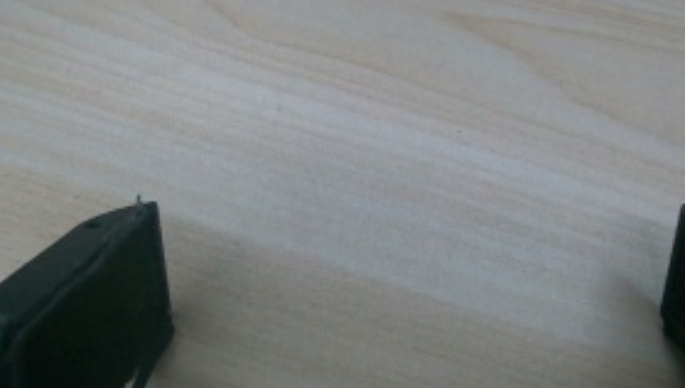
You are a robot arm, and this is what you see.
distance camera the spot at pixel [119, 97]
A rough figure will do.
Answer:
12 centimeters
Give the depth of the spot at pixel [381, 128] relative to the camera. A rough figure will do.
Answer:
12 centimeters
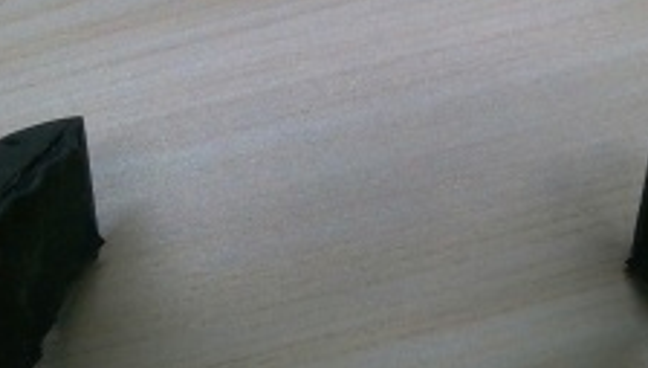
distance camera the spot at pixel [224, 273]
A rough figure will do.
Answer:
10 centimeters
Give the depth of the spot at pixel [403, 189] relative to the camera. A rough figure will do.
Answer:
11 centimeters
